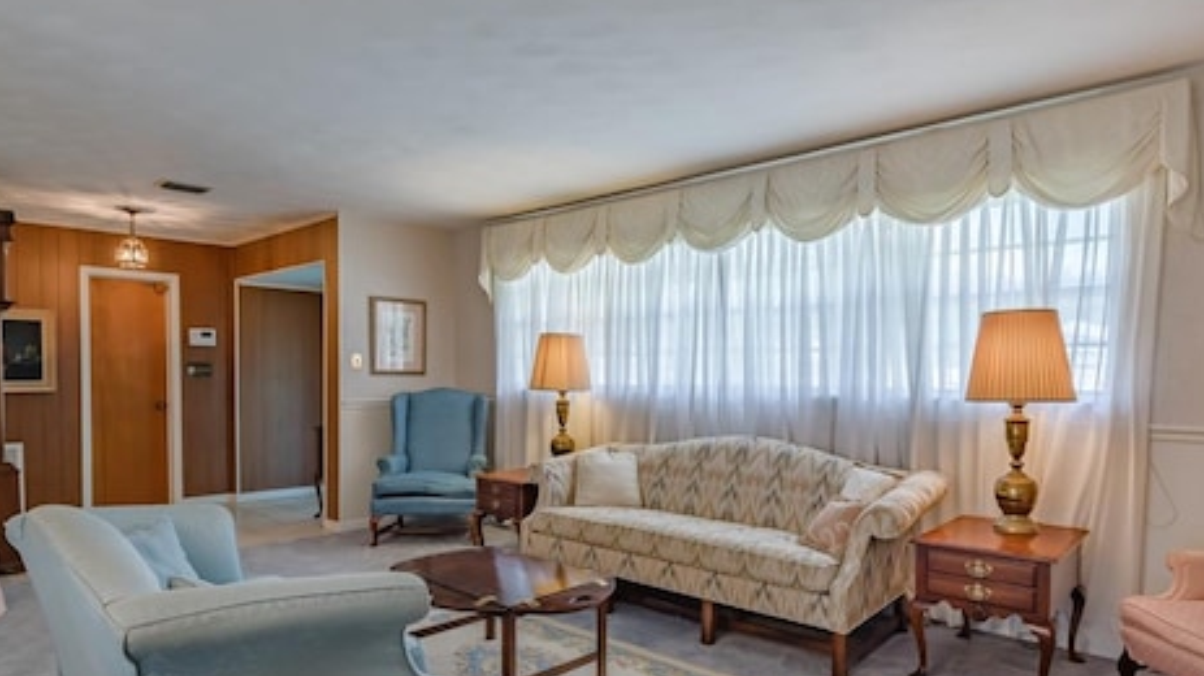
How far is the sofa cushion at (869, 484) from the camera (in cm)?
357.8
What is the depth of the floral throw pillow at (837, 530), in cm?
329.2
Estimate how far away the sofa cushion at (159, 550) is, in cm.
237.9
